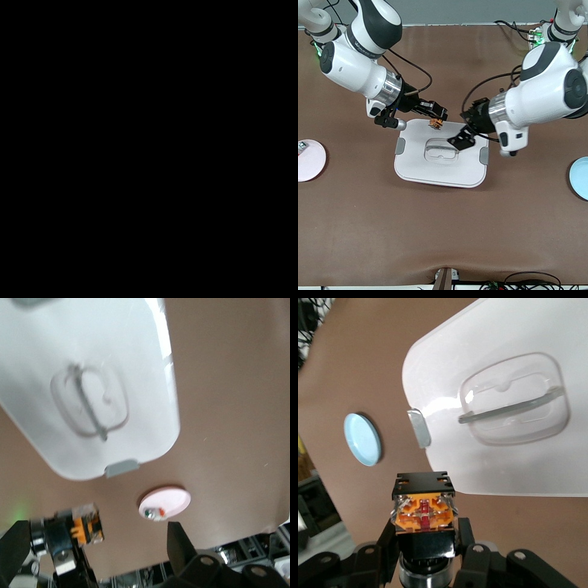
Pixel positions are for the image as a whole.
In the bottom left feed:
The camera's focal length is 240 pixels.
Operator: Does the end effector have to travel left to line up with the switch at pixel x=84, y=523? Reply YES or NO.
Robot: YES
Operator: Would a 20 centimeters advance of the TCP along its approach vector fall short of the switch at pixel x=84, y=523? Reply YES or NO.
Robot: NO
